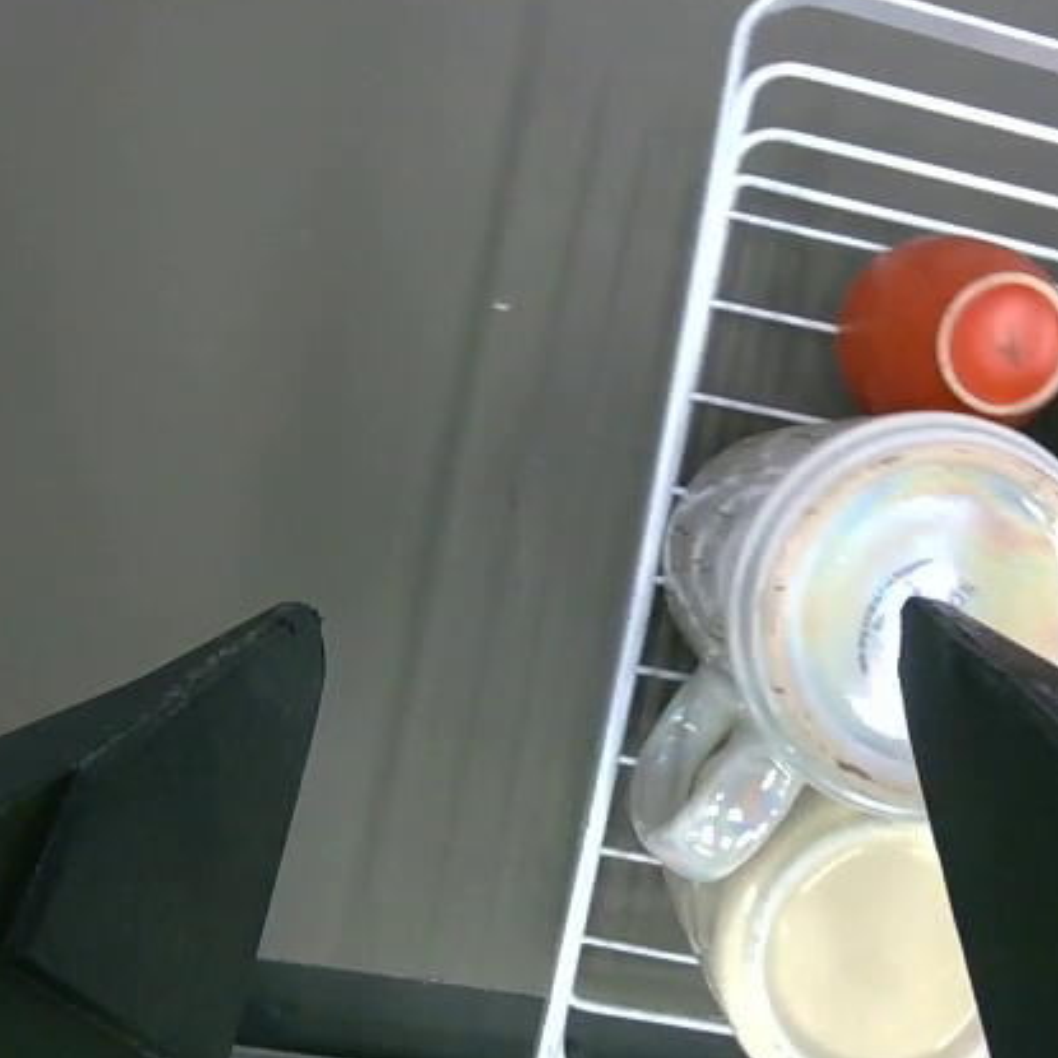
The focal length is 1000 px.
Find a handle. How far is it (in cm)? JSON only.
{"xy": [715, 794], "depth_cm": 22.5}
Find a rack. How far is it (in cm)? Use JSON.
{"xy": [883, 118], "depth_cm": 34.5}
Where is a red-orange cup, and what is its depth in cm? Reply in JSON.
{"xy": [952, 322], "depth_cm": 26.6}
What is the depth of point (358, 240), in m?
0.328
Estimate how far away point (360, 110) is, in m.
0.329
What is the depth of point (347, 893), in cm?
32.7
